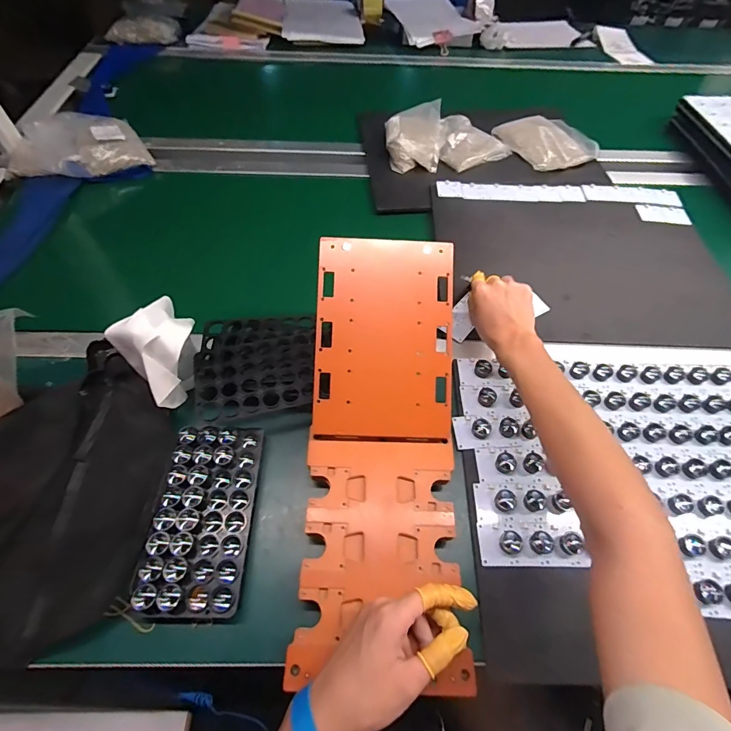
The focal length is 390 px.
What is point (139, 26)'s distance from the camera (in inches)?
40.43

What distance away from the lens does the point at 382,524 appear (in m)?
0.421

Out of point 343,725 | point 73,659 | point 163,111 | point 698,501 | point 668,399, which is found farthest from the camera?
point 163,111

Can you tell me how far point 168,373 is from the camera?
1.498ft

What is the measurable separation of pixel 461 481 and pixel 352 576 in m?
0.169

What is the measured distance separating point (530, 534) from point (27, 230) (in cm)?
90.6

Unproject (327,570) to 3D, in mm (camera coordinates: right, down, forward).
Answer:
(-38, 205, 395)

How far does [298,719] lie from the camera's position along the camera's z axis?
30.9 cm

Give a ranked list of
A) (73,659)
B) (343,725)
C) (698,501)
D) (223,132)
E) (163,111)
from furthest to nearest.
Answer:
(223,132) > (163,111) > (698,501) > (73,659) > (343,725)

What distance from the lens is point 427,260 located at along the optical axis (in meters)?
0.472

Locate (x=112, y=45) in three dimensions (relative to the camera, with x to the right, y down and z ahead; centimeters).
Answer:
(-66.8, -84.3, 104.1)

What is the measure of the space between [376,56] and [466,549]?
4.330 ft

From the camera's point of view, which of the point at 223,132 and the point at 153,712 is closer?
the point at 153,712

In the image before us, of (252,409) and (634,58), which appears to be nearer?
(252,409)

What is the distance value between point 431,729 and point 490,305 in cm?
54.8

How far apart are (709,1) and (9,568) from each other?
311.0 centimetres

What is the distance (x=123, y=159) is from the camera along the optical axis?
767 millimetres

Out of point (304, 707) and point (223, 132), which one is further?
point (223, 132)

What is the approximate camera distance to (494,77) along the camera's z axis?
3.866 feet

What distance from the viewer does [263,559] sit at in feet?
1.424

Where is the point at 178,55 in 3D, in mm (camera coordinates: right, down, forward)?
(-511, -846, 1077)

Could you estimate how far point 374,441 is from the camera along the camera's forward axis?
1.523ft

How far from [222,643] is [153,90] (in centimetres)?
133.1
